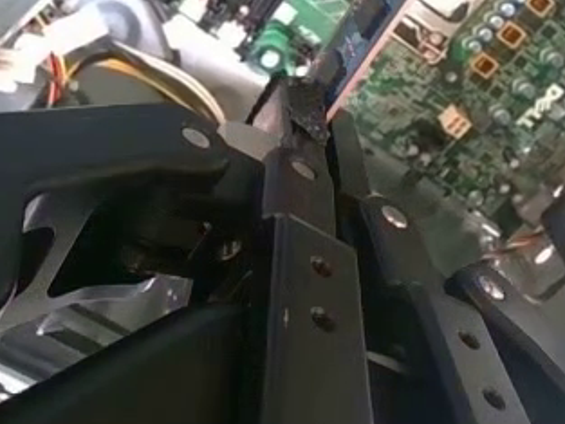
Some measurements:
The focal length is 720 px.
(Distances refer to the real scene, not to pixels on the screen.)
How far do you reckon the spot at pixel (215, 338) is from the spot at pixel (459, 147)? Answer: 30.0 cm
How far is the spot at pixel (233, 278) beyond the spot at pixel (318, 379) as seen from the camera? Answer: 2.7 cm
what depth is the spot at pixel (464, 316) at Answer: 9.8 cm
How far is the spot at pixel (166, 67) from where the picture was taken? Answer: 34.3 cm
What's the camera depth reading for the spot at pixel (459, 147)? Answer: 36.2 cm
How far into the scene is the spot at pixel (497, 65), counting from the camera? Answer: 33.6 cm
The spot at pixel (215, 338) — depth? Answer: 8.3 cm
